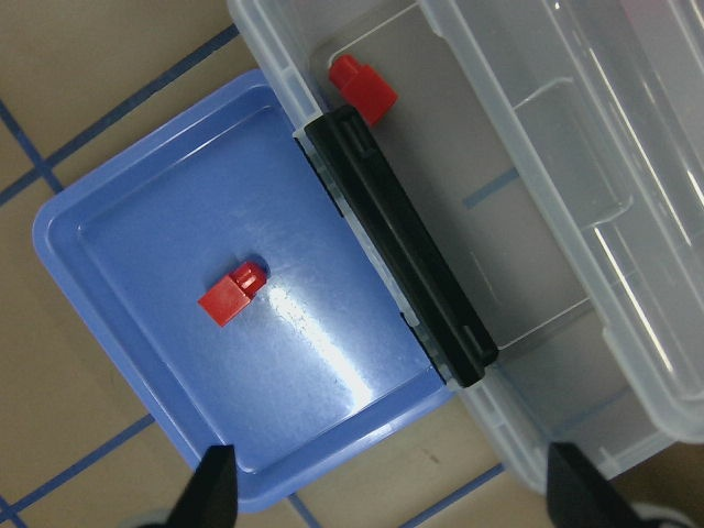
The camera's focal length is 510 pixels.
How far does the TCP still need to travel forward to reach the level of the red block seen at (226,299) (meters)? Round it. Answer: around 0.28 m
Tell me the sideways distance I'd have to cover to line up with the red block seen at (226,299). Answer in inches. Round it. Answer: left: 5 in
